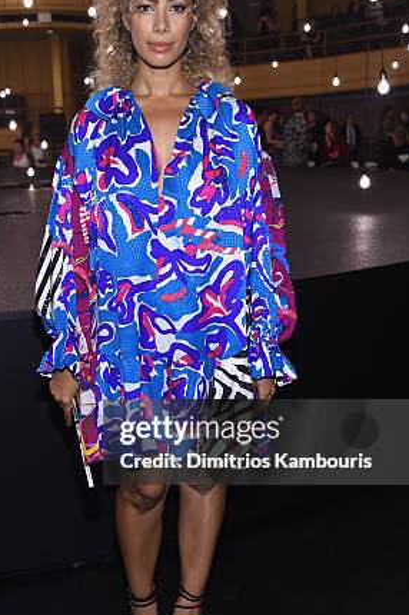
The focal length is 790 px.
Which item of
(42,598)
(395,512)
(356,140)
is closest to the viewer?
(42,598)

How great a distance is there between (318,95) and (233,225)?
15312mm

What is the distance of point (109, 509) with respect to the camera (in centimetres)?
243

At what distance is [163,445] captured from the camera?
67.9 inches

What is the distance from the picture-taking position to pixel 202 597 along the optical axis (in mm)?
1882

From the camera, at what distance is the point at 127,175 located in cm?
163

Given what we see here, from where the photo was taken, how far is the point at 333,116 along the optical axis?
1808cm

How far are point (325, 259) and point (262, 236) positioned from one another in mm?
1124

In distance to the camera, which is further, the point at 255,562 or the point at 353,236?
the point at 353,236

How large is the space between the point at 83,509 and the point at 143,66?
1341mm

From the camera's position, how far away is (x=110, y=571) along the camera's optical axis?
2.39 metres

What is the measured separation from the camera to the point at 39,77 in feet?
64.0

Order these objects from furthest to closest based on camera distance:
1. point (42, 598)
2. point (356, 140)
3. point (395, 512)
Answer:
point (356, 140) → point (395, 512) → point (42, 598)

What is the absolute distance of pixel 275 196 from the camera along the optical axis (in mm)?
1758

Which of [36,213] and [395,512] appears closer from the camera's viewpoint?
[395,512]

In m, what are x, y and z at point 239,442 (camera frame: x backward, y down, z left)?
(-1.81, 0.31, -0.08)

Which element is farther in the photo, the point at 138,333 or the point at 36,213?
the point at 36,213

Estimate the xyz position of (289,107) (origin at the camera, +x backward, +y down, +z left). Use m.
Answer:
(-17.89, -4.51, -1.92)

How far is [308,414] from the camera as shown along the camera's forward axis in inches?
106

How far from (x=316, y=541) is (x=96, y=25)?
5.59 ft

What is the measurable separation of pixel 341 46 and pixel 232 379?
1533cm

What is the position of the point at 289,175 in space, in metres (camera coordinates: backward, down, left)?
(-7.87, -1.31, -0.84)

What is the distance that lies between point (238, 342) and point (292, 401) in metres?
0.97
